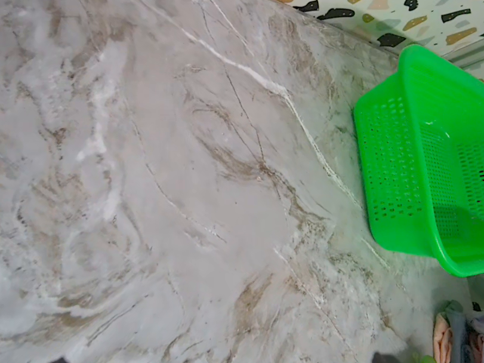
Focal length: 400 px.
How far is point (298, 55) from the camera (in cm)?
50.2
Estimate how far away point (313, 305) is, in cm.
41.8
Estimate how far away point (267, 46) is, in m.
0.465
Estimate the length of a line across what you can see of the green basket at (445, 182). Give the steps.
True span ≈ 25.9 cm
Edges: (422, 47), (460, 276)
Apparent span = √((460 − 422)² + (276 − 47)²) = 232 px
